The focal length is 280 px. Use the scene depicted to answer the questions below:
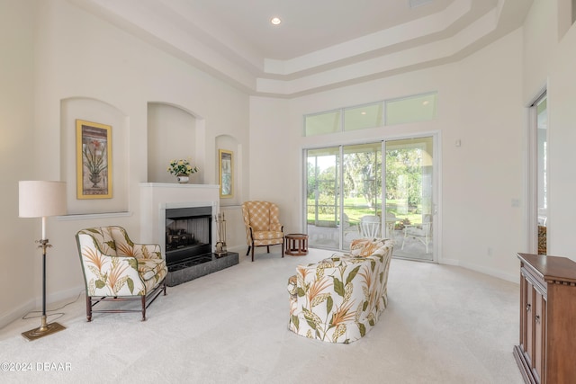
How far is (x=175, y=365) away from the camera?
2.18 m

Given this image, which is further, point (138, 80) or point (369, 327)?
point (138, 80)

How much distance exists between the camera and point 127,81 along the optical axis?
13.7 feet

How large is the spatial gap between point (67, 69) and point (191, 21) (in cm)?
197

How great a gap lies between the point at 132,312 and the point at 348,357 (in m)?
2.33

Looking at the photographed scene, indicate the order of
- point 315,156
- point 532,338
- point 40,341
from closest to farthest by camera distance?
1. point 532,338
2. point 40,341
3. point 315,156

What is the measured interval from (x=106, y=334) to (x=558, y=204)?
4567mm

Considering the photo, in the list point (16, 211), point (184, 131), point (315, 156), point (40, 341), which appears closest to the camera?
point (40, 341)

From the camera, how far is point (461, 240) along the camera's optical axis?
5.06 metres

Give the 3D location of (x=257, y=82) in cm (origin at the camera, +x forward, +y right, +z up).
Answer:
(652, -71, 258)

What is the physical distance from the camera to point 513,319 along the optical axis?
2934mm

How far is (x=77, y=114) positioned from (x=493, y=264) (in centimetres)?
656

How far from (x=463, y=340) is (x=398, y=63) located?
15.6 ft

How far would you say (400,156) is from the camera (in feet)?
18.6

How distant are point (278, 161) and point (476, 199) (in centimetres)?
417

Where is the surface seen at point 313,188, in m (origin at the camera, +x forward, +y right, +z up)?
(6.84, 0.63, 0.09)

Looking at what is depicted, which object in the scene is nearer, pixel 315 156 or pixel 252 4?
pixel 252 4

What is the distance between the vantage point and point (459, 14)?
4.29m

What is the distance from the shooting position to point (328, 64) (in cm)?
580

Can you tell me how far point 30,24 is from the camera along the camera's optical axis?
3.17 m

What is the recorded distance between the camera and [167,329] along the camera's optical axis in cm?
274

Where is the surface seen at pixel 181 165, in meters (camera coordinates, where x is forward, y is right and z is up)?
(4.85, -1.86, 0.47)
